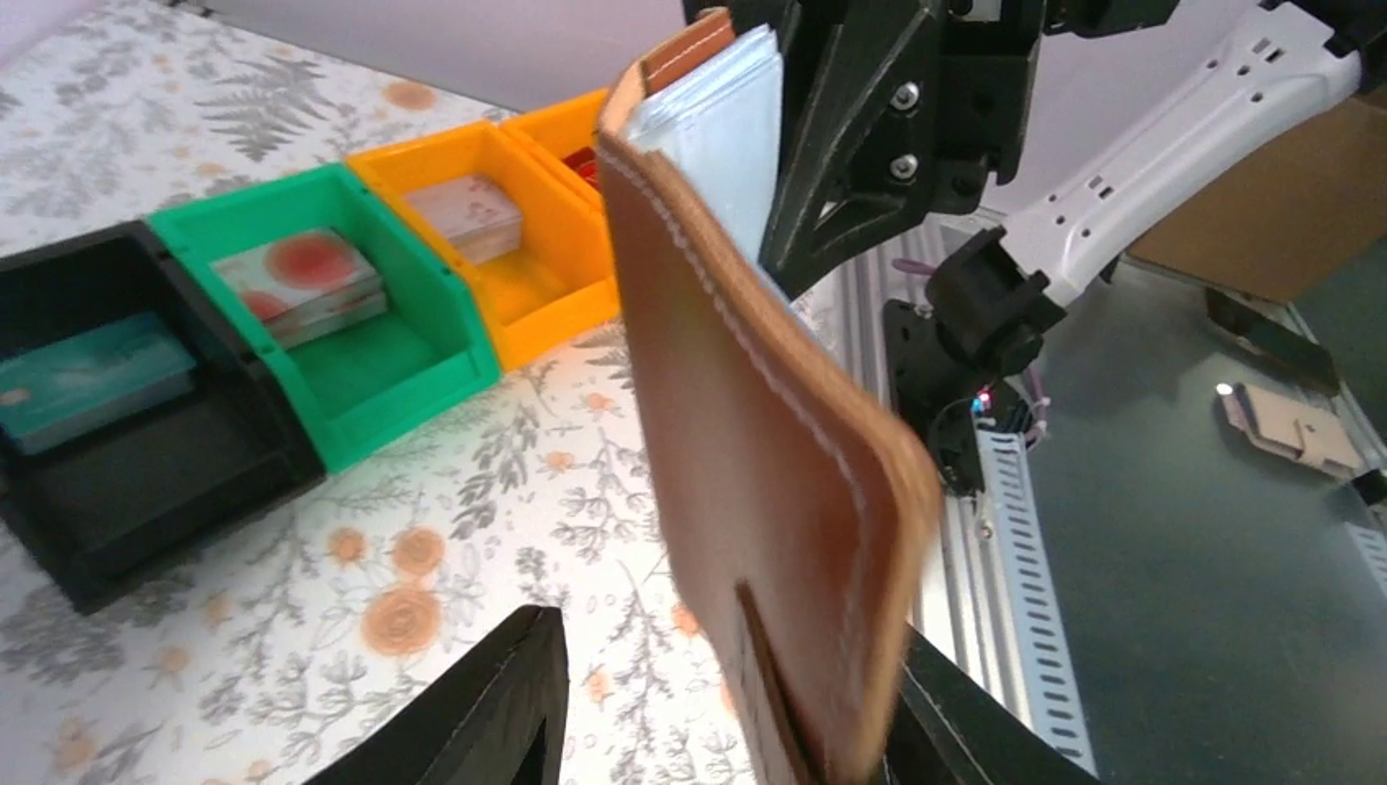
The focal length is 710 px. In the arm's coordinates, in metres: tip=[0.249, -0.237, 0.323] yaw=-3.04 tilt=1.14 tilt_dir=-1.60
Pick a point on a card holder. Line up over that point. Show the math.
Card holder: at (792, 470)
Where the gripper would land: (710, 646)
Error right in the picture ≈ -0.005 m, after correcting for the viewing angle (in raw pixels, the point is right of the landing spot)
Error up in the picture ≈ 0.000 m
Picture right, in the arm's axes = (cos(yaw), sin(yaw)) = (cos(-3.04), sin(-3.04)) = (-0.995, -0.101)
Picture up, in the arm's axes = (-sin(yaw), cos(yaw)) = (0.101, -0.995)
Move = error right · picture right + error up · picture up = -0.005 · (-0.995, -0.101) + 0.000 · (0.101, -0.995) = (0.005, 0.001) m
Target = tip + move = (0.249, -0.237) + (0.005, 0.001) = (0.254, -0.236) m
Distance to move = √(0.005² + 0.001²) = 0.005 m
Lined up before moving (within 0.02 m)? 0.005 < 0.02, so yes
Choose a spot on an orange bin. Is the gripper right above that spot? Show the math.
Orange bin: at (565, 303)
Where the gripper would land: (710, 646)
Error right in the picture ≈ -0.029 m
Error up in the picture ≈ 0.328 m
Picture right, in the arm's axes = (cos(yaw), sin(yaw)) = (cos(-3.04), sin(-3.04)) = (-0.995, -0.101)
Picture up, in the arm's axes = (-sin(yaw), cos(yaw)) = (0.101, -0.995)
Move = error right · picture right + error up · picture up = -0.029 · (-0.995, -0.101) + 0.328 · (0.101, -0.995) = (0.062, -0.323) m
Target = tip + move = (0.249, -0.237) + (0.062, -0.323) = (0.311, -0.560) m
Distance to move = √(0.062² + (-0.323)²) = 0.329 m
Lined up (within 0.02 m)? 0.329 ≥ 0.02, so no
